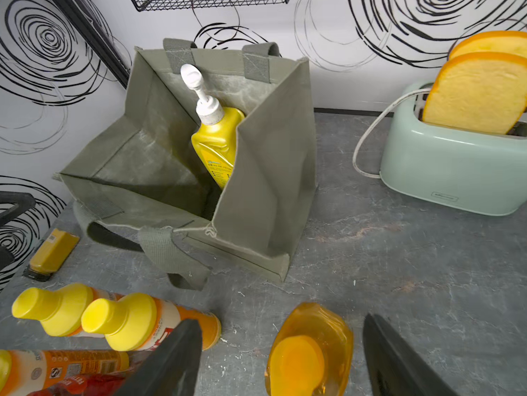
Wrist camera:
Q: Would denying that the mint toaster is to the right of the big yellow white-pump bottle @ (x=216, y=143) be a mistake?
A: Yes
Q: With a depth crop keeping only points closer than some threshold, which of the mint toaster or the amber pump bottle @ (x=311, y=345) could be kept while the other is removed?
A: The amber pump bottle
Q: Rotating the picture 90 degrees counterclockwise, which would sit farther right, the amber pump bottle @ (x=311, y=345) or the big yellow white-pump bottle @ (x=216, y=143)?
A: The amber pump bottle
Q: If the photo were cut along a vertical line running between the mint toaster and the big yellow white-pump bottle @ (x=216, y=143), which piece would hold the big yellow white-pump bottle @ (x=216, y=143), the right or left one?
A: Left
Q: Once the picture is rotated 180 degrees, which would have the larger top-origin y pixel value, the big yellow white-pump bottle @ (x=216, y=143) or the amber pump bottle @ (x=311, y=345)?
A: The big yellow white-pump bottle
